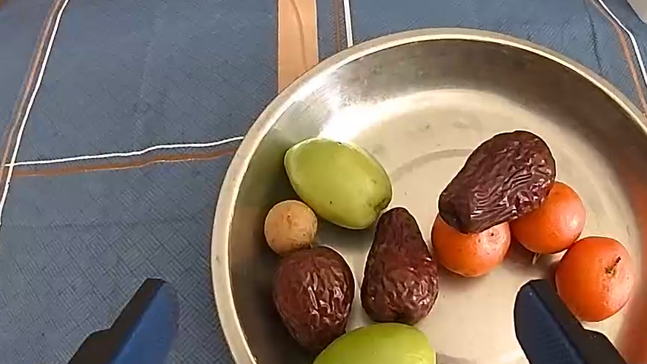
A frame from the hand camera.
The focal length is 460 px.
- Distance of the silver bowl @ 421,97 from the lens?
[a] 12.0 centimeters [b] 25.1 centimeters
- [b] 25.1 centimeters
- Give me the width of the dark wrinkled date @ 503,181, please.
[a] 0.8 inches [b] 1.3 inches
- [b] 1.3 inches
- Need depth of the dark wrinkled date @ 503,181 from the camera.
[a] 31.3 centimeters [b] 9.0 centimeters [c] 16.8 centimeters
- [c] 16.8 centimeters
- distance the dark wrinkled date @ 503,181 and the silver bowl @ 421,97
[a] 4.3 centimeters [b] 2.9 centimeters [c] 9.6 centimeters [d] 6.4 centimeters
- [c] 9.6 centimeters
